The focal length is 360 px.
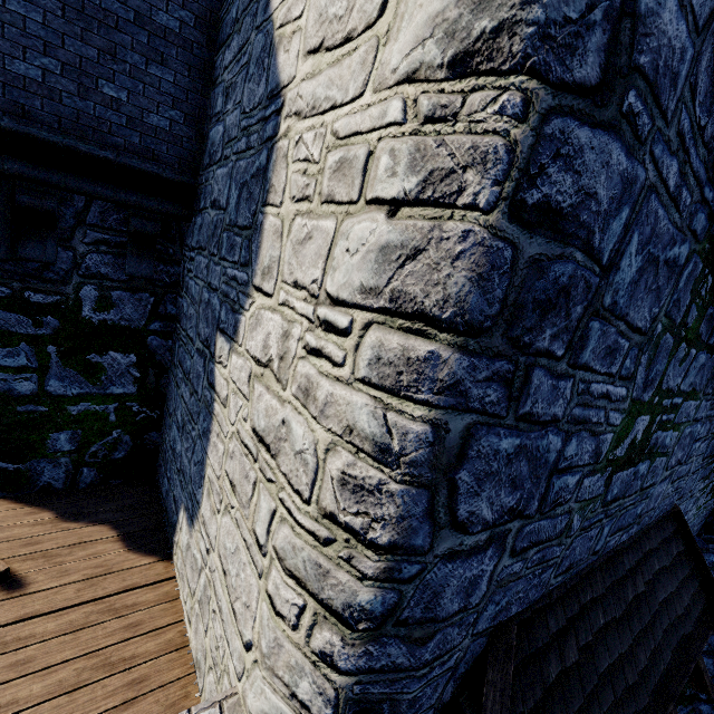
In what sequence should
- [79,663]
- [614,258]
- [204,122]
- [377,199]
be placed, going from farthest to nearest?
[204,122] → [79,663] → [614,258] → [377,199]

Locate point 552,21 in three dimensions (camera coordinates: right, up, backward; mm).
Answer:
(638, 1093, -1164)

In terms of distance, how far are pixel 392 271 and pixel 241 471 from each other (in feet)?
6.35

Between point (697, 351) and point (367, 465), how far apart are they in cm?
310

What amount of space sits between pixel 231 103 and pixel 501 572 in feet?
14.4

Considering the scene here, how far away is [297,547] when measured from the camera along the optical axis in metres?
1.92

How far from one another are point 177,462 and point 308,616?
329cm

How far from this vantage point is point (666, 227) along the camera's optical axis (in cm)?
180

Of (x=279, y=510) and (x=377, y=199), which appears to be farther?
(x=279, y=510)

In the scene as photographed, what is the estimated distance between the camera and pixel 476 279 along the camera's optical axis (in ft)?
4.48

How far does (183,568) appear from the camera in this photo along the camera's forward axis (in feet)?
13.0

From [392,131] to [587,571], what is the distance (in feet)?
12.8

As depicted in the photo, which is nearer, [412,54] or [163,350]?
[412,54]

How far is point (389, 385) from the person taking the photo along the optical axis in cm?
154

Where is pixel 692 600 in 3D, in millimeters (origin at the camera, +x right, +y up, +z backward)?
(4321, -3142, -4602)

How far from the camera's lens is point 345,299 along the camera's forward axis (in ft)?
5.40

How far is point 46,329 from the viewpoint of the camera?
14.6 feet

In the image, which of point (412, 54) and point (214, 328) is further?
point (214, 328)

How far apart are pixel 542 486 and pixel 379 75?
223 cm

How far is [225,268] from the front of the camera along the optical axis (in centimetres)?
324

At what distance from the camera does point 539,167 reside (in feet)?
4.24

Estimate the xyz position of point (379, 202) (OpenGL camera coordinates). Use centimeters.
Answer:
(10, 65, -150)

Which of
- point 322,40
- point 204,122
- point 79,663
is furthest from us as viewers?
point 204,122
